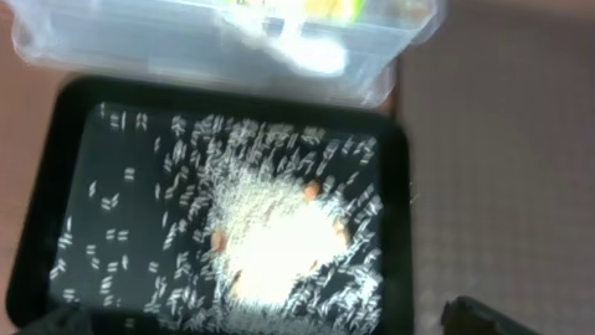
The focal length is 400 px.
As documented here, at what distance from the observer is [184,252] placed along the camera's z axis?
0.991 feet

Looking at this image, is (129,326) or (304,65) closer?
(129,326)

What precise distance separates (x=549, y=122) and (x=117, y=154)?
15.93 inches

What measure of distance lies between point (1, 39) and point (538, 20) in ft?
1.727

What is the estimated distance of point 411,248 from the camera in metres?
0.303

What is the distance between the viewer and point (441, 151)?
0.378 metres

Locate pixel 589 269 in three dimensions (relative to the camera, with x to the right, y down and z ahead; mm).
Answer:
(256, 91, 372)

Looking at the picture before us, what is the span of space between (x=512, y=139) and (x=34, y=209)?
0.409 meters

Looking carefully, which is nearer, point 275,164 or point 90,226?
point 90,226

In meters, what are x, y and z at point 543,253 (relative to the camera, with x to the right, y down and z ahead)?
(0.214, 0.076, 0.368)

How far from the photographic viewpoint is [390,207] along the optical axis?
33.9cm

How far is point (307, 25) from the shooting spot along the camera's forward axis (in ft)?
0.909

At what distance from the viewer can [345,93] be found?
37.5cm

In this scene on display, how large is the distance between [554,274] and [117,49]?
1.372ft

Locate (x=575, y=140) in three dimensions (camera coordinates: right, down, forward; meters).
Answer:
(0.269, -0.026, 0.414)

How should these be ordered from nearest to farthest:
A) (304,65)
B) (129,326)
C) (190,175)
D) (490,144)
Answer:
1. (129,326)
2. (190,175)
3. (304,65)
4. (490,144)

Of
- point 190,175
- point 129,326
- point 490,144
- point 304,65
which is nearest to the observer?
point 129,326

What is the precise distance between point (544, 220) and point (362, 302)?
0.621ft

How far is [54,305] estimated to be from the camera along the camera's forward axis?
271mm

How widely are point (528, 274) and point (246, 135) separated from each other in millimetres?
270

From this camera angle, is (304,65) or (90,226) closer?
(90,226)

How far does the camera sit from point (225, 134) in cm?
34.0

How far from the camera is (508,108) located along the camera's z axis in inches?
16.11
